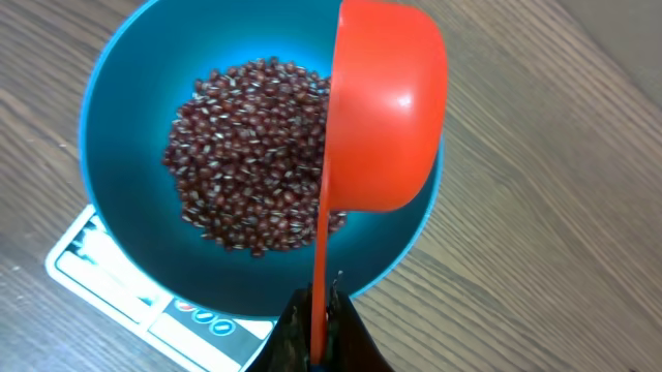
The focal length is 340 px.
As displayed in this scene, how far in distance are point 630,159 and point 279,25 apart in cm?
34.5

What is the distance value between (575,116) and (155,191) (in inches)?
13.86

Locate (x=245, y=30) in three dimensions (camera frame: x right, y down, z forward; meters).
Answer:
(-0.047, -0.088, 0.190)

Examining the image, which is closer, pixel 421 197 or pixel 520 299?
pixel 421 197

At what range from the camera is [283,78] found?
0.694 feet

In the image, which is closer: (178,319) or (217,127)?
(217,127)

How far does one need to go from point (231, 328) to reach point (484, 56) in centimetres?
29.9

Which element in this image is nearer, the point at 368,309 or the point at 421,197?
the point at 421,197

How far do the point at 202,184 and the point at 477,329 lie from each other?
248 millimetres

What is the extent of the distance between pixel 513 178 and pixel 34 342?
38.2 centimetres

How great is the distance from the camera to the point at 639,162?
317 millimetres

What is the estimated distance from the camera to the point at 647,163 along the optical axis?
0.318 meters

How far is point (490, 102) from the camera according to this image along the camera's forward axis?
0.955 ft

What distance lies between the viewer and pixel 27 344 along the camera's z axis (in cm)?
22.2

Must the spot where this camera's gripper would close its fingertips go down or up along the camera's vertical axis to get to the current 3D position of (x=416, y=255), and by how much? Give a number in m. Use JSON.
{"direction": "down", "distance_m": 0.023}

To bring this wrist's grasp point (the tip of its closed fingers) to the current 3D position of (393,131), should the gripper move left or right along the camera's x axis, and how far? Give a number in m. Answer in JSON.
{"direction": "right", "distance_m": 0.019}

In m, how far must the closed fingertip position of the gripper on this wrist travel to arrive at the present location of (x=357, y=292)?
0.067

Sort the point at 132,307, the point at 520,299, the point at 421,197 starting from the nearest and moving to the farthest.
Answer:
the point at 421,197 → the point at 132,307 → the point at 520,299

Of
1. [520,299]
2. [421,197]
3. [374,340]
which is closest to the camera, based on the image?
[421,197]

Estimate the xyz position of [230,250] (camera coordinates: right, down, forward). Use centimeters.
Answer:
(-5.9, 4.0, 20.1)

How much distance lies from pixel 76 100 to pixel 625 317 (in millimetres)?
491

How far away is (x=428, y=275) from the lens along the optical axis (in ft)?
0.899

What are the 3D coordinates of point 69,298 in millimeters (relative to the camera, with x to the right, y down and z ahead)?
(-177, 78, 228)

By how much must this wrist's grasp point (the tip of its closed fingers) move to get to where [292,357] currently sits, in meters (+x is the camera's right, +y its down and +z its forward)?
(-0.006, -0.004, -0.036)

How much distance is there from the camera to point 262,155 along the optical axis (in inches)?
7.74

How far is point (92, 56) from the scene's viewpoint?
0.237 metres

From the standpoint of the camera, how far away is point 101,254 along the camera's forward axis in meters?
0.217
